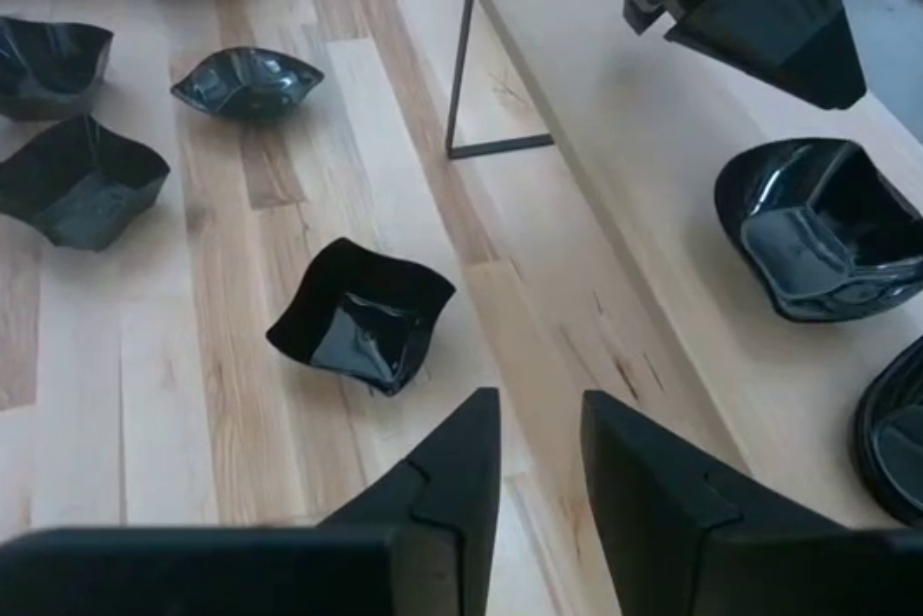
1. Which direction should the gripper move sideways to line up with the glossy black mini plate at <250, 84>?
left
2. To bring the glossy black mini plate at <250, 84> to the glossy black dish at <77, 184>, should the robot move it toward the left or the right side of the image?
left
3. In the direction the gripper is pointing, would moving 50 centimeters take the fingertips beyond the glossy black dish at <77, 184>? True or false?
true
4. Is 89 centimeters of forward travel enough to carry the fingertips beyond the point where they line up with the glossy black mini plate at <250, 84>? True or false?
true
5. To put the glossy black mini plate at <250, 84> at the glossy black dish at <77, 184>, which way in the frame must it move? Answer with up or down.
down
